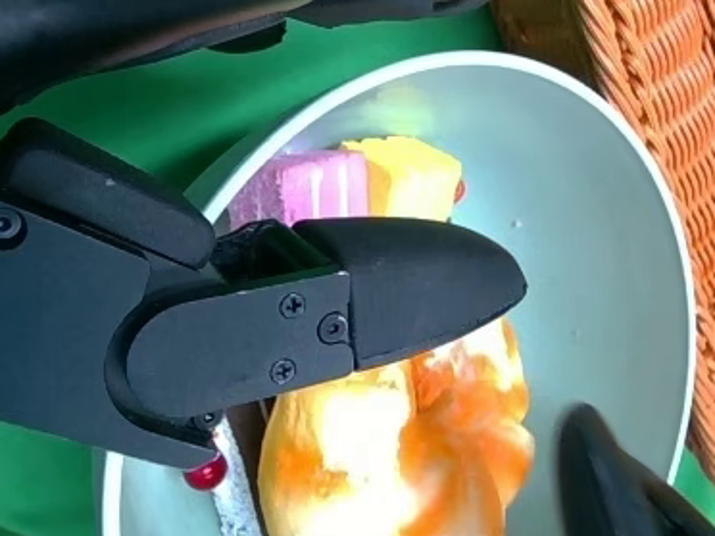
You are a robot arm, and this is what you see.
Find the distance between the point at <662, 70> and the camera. About 36.3cm
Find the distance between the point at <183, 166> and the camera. About 25.3cm
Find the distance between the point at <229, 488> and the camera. About 24.3cm
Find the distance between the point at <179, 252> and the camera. About 10.7cm
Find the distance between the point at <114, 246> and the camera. About 9.9cm
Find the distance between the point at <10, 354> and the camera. About 9.6cm
